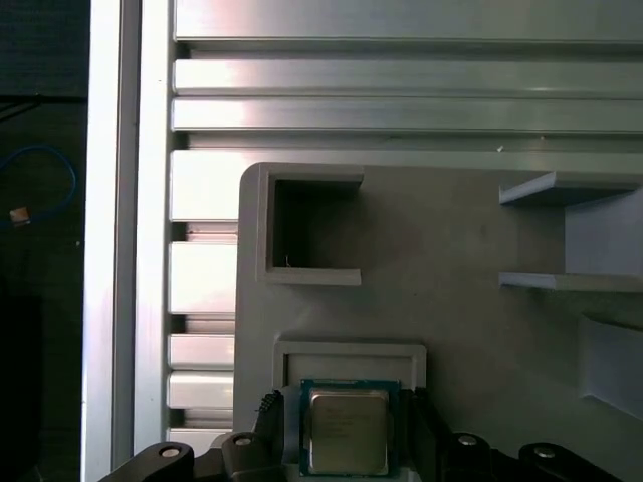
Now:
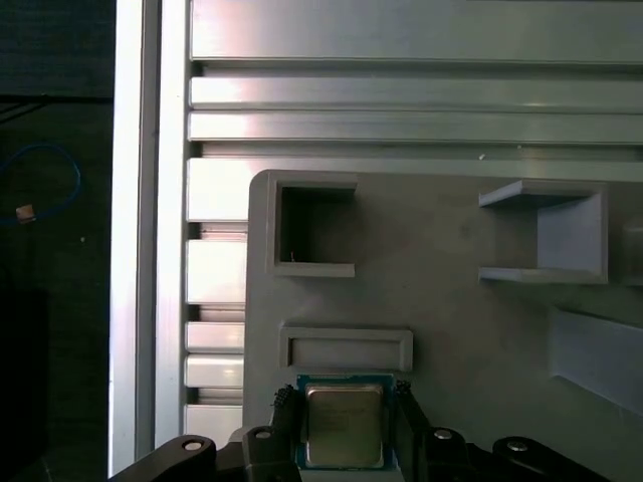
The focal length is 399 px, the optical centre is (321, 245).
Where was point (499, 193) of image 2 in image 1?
[526, 187]
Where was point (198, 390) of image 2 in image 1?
[183, 411]
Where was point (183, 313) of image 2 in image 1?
[165, 324]
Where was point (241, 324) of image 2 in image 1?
[231, 337]
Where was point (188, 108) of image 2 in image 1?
[171, 95]
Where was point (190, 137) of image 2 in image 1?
[173, 126]
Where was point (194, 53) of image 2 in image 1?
[178, 33]
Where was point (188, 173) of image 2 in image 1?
[171, 167]
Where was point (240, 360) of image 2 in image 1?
[230, 378]
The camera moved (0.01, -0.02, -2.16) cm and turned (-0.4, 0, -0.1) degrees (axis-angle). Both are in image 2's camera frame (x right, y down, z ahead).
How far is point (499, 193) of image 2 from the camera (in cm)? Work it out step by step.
Same point in image 1: (526, 187)
Lens distortion: small
Without the rotation = (526, 187) rotated by (0.4, 0, 0.1) degrees = (526, 185)
Parallax in x = 526 − 499 = 27 px
Pixels from centre = 526 − 321 = 205 px
Depth = (focal length × move right − pixels from centre × move ahead) ÷ parallax = (399 × 0.01 − 205 × (-2.16)) ÷ 27 = (3.99 − (-442.8)) ÷ 27 = 446.79 ÷ 27 = 16.5 cm
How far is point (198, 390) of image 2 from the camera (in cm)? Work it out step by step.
Same point in image 1: (183, 411)
Lens distortion: small
Without the rotation = (183, 411) rotated by (0.4, 0, 0.1) degrees = (183, 408)
Parallax in y = 408 − 390 = 18 px
Pixels from centre = 408 − 245 = 163 px
Depth = (focal length × move down − pixels from centre × move ahead) ÷ parallax = (399 × (-0.02) − 163 × (-2.16)) ÷ 18 = (-7.98 − (-352.08)) ÷ 18 = 344.1 ÷ 18 = 19.1 cm
